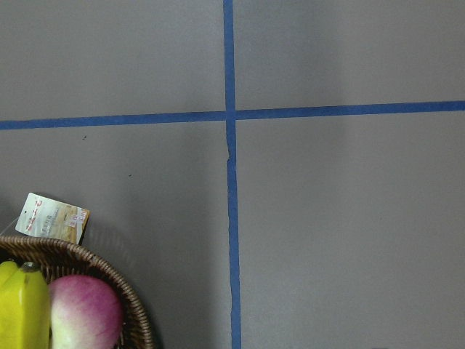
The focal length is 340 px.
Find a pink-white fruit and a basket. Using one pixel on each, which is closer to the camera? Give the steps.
Pink-white fruit: at (86, 321), depth ≈ 28.2 cm
Basket: at (60, 258), depth ≈ 34.2 cm
Compare the depths: 28.2 < 34.2
Answer: pink-white fruit
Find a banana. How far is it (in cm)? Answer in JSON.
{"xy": [25, 297], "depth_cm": 25.9}
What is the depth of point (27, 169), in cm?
36.9
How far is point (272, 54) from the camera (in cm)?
35.4
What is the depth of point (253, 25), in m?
0.36
